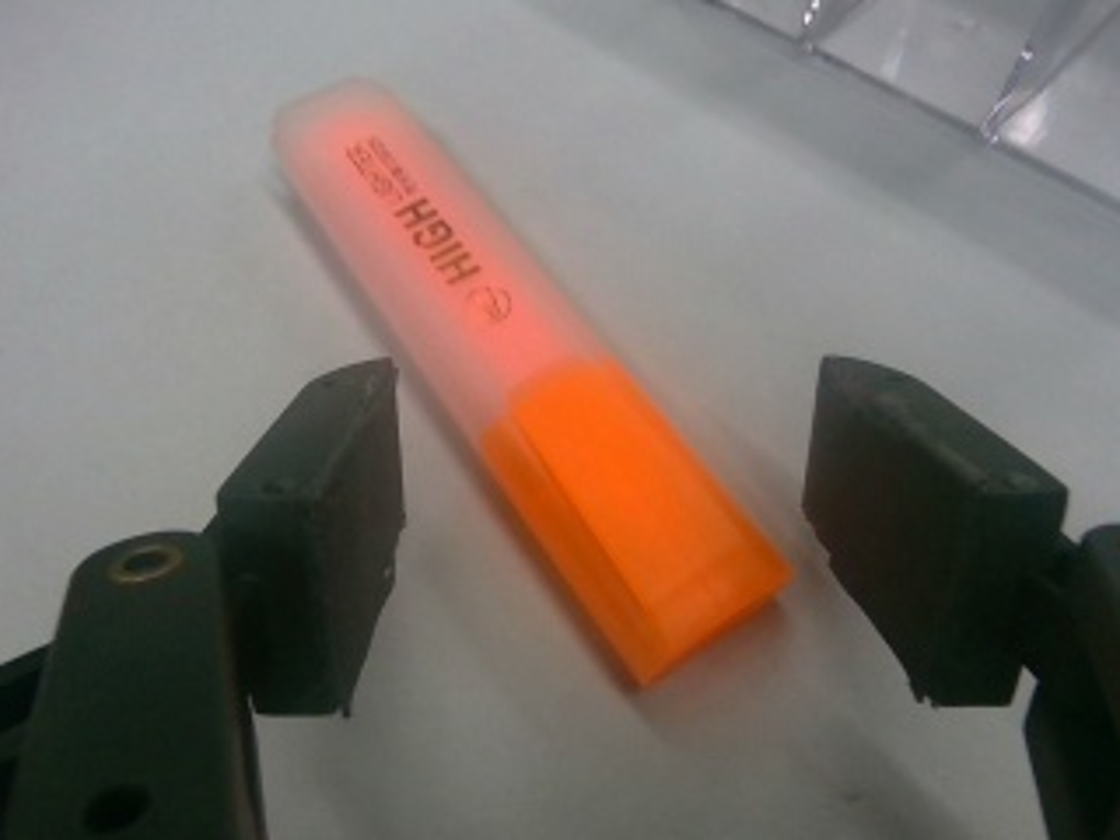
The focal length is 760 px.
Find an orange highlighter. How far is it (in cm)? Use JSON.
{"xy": [670, 565], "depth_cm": 9.5}
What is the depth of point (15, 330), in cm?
13.3
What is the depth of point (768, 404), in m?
0.120
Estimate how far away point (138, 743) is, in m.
0.048
